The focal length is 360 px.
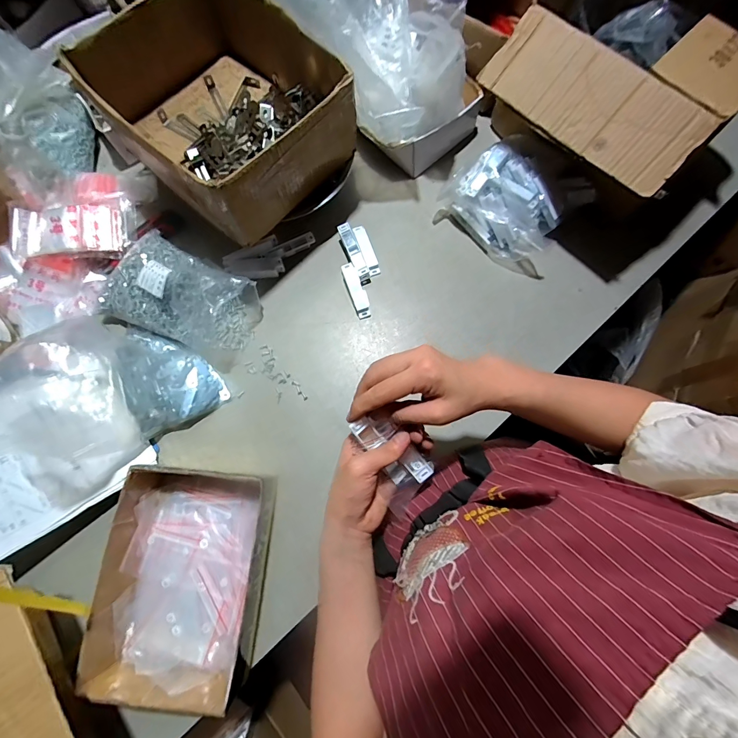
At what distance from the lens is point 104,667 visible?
421mm

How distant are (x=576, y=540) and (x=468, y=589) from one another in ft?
0.252

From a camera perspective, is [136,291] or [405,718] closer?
[405,718]

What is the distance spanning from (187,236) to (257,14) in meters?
0.338

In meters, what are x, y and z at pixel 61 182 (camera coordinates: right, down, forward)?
(-0.517, -0.314, 0.602)

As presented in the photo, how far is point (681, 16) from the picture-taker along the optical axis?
47.4cm

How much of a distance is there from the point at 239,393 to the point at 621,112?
640 mm

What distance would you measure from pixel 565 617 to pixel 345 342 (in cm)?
43.8

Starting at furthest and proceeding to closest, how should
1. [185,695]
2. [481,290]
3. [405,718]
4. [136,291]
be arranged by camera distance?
[481,290] → [136,291] → [185,695] → [405,718]

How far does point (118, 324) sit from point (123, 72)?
35.6 centimetres

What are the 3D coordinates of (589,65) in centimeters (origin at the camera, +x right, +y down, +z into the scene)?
(28.2, -38.8, 45.8)

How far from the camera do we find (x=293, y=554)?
0.496 metres

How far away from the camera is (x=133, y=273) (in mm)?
518

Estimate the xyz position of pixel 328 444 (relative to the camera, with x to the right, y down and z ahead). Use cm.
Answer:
(-5.9, 11.2, 52.9)

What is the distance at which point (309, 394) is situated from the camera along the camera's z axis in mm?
545

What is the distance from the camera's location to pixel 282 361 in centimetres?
55.6

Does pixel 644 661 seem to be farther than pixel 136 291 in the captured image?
No

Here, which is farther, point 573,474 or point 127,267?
point 127,267

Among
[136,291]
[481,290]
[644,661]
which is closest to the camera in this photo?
[644,661]

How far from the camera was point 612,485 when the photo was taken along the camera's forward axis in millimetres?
261

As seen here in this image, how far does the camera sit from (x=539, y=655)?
0.190 meters

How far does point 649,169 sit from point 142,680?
860 mm

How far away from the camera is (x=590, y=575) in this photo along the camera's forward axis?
0.204 m
